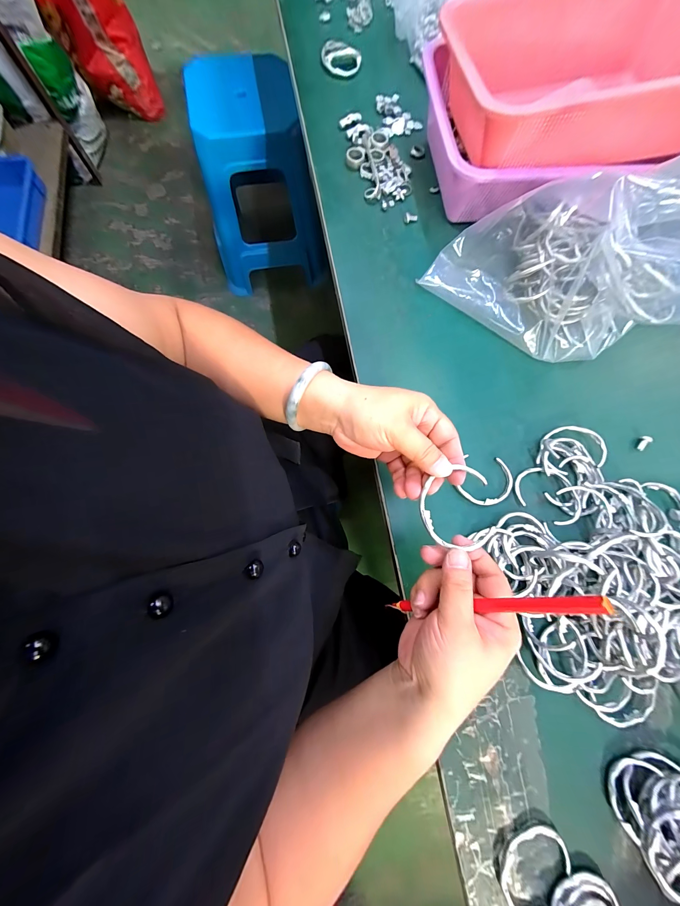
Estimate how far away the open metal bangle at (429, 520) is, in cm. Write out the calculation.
Edges: (459, 465), (460, 550)
Physical size ~ 6.8 cm
Size in the image = sqrt((460 - 459)**2 + (550 - 465)**2) = 85 px
Focal length ~ 290 px
Distance from the camera = focal length * physical size / size in the image = 290 * 6.8 / 85 = 23.2 cm
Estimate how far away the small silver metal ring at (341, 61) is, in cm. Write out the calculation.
Edges: (320, 59), (361, 59)
Physical size ~ 6.5 cm
Size in the image = 361 - 320 = 41 px
Distance from the camera = focal length * physical size / size in the image = 290 * 6.5 / 41 = 46.0 cm
